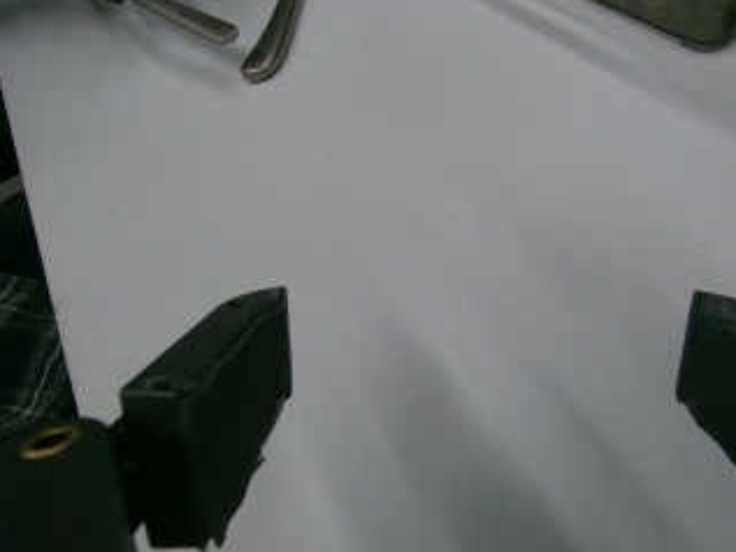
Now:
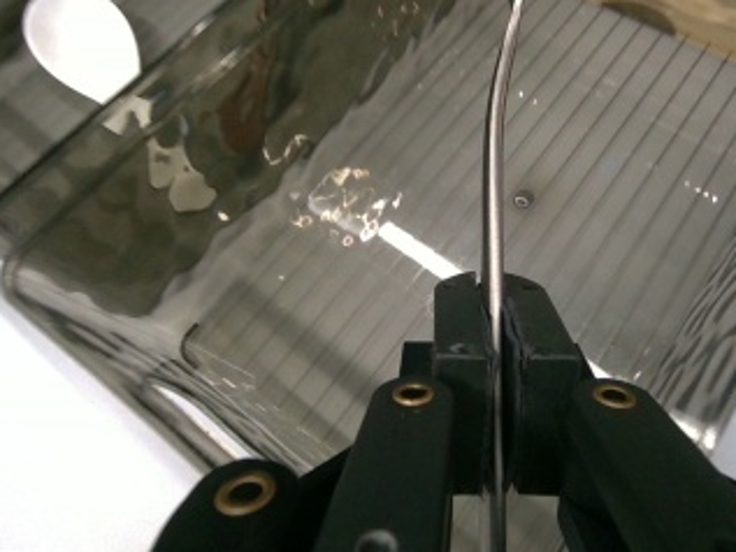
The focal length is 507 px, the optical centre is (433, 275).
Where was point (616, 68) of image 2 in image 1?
out of view
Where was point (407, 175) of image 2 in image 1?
out of view
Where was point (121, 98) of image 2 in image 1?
out of view
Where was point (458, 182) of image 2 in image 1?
out of view
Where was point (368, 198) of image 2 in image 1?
out of view
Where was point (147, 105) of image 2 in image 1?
out of view
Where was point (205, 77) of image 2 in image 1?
out of view
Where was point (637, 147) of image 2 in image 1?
out of view
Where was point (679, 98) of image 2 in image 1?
out of view
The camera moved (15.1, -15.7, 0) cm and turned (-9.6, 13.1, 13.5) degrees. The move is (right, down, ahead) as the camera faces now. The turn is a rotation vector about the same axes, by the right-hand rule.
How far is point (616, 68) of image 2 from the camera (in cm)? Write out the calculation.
Match in image 1: out of view, so can't triangulate
Depth by eye ≈ 22.2 cm
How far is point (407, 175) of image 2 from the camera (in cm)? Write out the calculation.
Match in image 1: out of view, so can't triangulate
Depth by eye ≈ 20.9 cm
